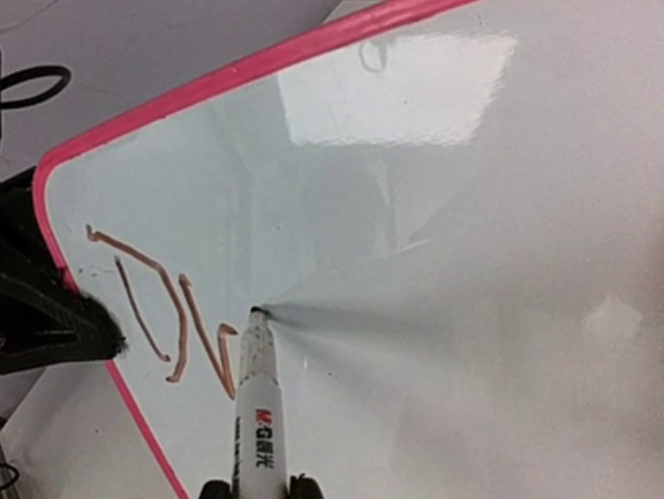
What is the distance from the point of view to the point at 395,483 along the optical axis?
0.153 meters

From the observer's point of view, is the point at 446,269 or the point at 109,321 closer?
the point at 446,269

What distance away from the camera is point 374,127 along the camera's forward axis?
4.34 inches

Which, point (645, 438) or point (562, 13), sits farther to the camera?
point (645, 438)

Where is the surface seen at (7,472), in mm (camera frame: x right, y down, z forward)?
(-340, 247, 497)

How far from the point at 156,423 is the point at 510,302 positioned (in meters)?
0.142

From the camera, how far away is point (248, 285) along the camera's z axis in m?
0.146

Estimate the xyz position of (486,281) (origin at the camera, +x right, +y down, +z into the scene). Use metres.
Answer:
(0.033, 0.007, 0.116)

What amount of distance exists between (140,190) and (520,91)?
103 mm

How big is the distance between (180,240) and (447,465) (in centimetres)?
9.6

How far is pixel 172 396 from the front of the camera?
18.4 centimetres

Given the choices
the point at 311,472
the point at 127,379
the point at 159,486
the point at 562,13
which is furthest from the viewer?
the point at 159,486

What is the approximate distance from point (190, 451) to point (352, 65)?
0.153 m

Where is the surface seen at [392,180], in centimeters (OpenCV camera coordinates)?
(1.3, -1.4, 11.4)

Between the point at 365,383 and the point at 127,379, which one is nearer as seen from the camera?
the point at 365,383

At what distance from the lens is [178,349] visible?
0.564ft

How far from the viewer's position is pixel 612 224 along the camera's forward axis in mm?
100

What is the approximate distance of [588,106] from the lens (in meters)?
0.092

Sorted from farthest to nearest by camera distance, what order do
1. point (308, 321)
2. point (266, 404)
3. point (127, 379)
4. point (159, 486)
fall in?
point (159, 486), point (127, 379), point (308, 321), point (266, 404)

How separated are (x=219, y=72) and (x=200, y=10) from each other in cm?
56.3

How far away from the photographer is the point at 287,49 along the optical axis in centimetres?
10.9

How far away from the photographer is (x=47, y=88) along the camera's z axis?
0.520m

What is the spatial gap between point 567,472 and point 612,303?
0.165 ft
